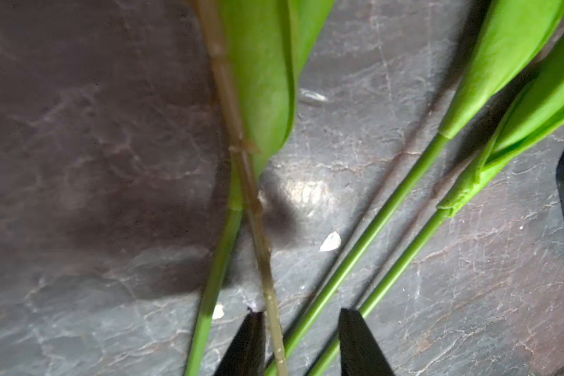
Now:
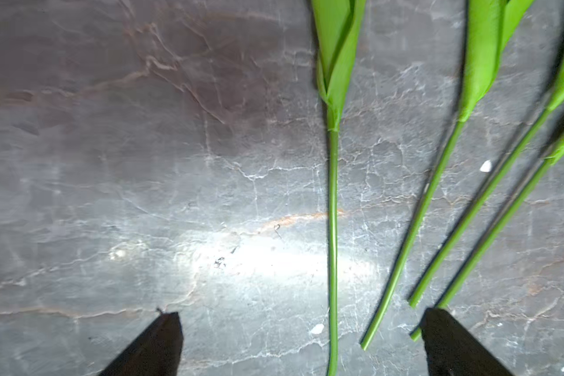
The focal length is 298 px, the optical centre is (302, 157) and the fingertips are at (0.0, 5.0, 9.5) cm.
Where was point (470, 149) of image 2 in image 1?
[291, 229]
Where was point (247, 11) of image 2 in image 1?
out of view
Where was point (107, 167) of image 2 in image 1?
out of view
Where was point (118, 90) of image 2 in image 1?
out of view
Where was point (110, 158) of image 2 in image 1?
out of view
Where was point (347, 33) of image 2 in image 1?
out of view
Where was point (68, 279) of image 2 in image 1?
out of view
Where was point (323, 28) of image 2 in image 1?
out of view
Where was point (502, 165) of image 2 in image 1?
[364, 231]
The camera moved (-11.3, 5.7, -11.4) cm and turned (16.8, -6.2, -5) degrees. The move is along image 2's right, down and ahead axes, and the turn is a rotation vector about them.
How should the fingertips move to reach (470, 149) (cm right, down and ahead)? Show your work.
Match in image 1: (291, 229)
Lens distortion: small
Without the rotation = (291, 229) rotated by (-16.8, 6.2, 5) degrees = (313, 332)
Disparity in y = 332 - 149 = 183 px
Pixels from centre = 332 - 157 = 175 px
Depth = (focal length · move down - pixels from centre · move ahead) / disparity = (298 · 5.7 - 175 · (-11.4)) / 183 = (1698.6 - (-1995)) / 183 = 3693.6 / 183 = 20.2 cm
Right of the camera = (x - centre x) · depth / focal length = (470 - 302) · 20.2 / 298 = 11.4 cm
Down from the camera = (y - centre y) · depth / focal length = (149 - 157) · 20.2 / 298 = -0.5 cm
From the fingertips = (right, down, depth) - fingertips = (11.4, -0.5, 20.2) - (0.0, 5.0, 9.5) = (11.4, -5.5, 10.7) cm
If I closed now, would that point be between the fingertips? no
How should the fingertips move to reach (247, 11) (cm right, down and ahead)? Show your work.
Match in image 1: out of view, so can't triangulate
Estimated depth ≈ 15.6 cm
Right of the camera ≈ -2.9 cm
Down from the camera ≈ -7.1 cm
From the fingertips = (right, down, depth) - fingertips = (-2.9, -7.1, 15.6) - (0.0, 5.0, 9.5) = (-2.9, -12.1, 6.1) cm
If I closed now, would that point be between the fingertips? no
